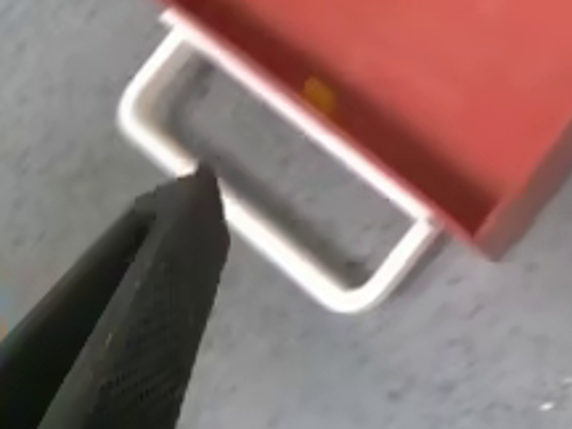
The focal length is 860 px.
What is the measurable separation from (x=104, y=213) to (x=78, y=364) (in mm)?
338

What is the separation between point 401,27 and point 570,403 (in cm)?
18.5

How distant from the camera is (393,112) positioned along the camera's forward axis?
38.8 centimetres

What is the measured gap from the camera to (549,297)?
345mm

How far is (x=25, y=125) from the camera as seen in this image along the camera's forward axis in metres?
0.46

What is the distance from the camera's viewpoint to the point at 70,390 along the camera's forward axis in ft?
0.30

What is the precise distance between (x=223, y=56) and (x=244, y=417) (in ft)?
0.50

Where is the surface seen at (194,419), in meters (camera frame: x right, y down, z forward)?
(-0.037, 0.090, 0.388)

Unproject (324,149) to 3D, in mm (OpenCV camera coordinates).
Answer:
(19, -29, 398)

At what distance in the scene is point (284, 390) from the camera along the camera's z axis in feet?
1.24

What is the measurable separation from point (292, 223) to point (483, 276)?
9.0cm

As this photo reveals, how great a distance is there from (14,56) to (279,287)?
7.42 inches

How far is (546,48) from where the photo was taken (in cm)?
36.8

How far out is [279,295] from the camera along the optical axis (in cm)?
38.8

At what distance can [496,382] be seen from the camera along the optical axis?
1.130ft

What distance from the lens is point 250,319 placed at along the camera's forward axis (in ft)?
1.28

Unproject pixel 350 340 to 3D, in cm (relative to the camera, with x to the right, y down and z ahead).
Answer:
(2.9, 5.4, 37.1)

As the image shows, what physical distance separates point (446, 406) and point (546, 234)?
0.08 m
